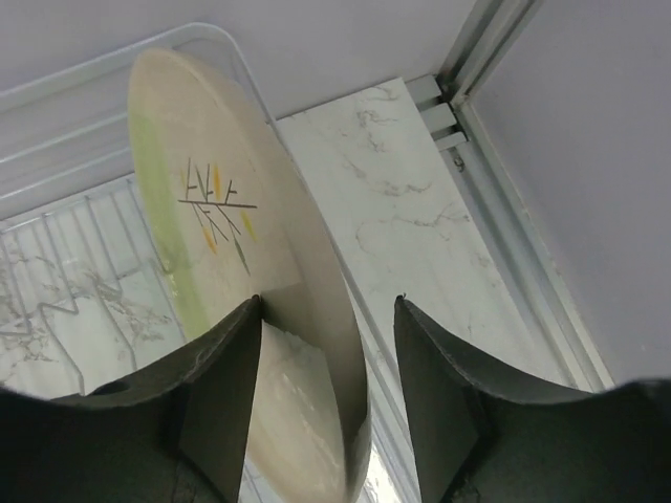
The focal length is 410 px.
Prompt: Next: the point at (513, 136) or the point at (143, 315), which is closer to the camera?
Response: The point at (143, 315)

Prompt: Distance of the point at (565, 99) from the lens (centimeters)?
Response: 28.0 centimeters

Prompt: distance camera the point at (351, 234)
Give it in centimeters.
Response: 31.5 centimeters

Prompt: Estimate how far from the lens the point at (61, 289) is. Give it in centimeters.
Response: 28.9 centimeters

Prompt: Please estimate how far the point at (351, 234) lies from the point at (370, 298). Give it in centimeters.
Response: 5.1 centimeters

